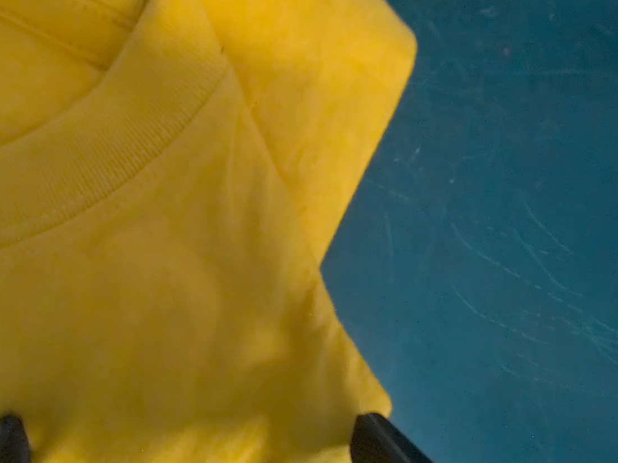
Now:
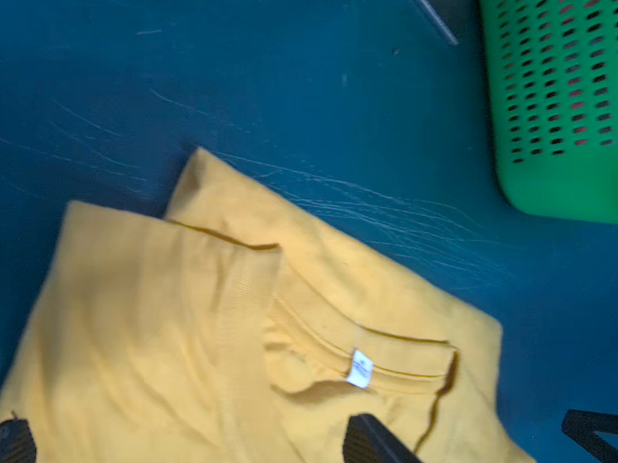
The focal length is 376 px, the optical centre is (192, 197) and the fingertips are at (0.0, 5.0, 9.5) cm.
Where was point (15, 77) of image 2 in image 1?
[496, 170]
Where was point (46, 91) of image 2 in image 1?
[520, 191]
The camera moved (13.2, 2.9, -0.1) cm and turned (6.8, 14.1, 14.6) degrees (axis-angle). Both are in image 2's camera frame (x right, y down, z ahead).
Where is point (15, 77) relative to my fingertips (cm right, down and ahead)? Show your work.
Match in image 1: (496, 170)
Lens distortion: small
Without the rotation = (496, 170) rotated by (-6.8, -14.1, -14.6) degrees = (356, 161)
Disparity in x = 356 - 15 = 341 px
Pixels from centre = 356 - 192 = 164 px
Depth = (focal length * move right - pixels from centre * move ahead) / disparity = (376 * 13.2 - 164 * (-0.1)) / 341 = (4963.2 - (-16.4)) / 341 = 4979.6 / 341 = 14.6 cm
Right of the camera: about -6.9 cm
Down from the camera: about -4.4 cm
Offset = (right, down, depth) - fingertips = (-6.9, -4.4, 14.6) - (0.0, 5.0, 9.5) = (-6.9, -9.4, 5.1) cm
Between the fingers? no
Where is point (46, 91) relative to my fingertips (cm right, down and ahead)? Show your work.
Match in image 1: (520, 191)
Lens distortion: small
Without the rotation = (520, 191) rotated by (-6.8, -14.1, -14.6) degrees = (378, 174)
Disparity in x = 378 - 46 = 332 px
Pixels from centre = 378 - 192 = 186 px
Depth = (focal length * move right - pixels from centre * move ahead) / disparity = (376 * 13.2 - 186 * (-0.1)) / 332 = (4963.2 - (-18.6)) / 332 = 4981.8 / 332 = 15.0 cm
Right of the camera: about -5.8 cm
Down from the camera: about -4.0 cm
Offset = (right, down, depth) - fingertips = (-5.8, -4.0, 15.0) - (0.0, 5.0, 9.5) = (-5.8, -9.0, 5.5) cm
Between the fingers? no
